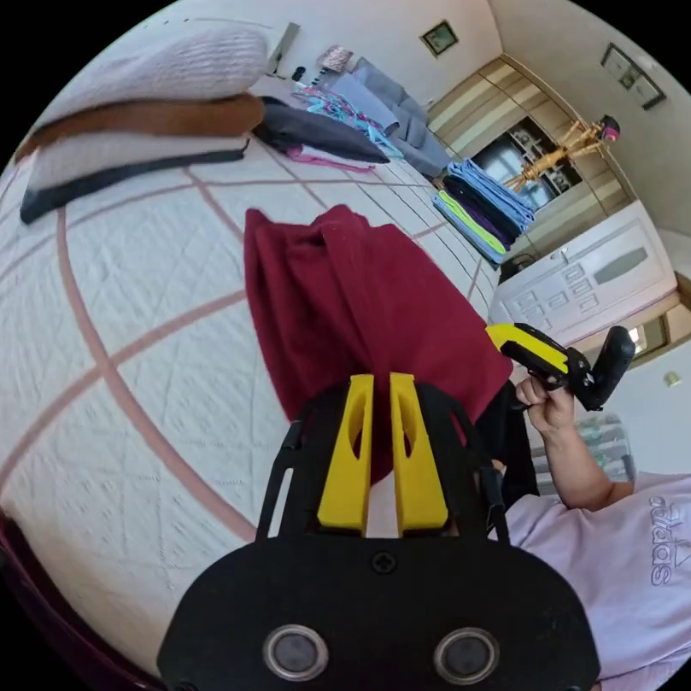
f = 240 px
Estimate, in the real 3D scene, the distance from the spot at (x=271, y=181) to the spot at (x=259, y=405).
Around 15.8 inches
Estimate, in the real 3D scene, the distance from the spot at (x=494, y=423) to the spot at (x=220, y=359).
Around 23.0 inches
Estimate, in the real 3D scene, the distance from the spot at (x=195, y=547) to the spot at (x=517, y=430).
Around 29.2 inches
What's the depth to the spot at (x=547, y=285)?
Around 79.3 inches
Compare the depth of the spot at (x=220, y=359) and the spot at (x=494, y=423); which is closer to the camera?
The spot at (x=220, y=359)
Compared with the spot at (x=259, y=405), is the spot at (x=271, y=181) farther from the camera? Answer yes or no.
Yes
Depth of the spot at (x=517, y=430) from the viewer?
Around 21.2 inches
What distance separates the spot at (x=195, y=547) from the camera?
Around 4.5 inches
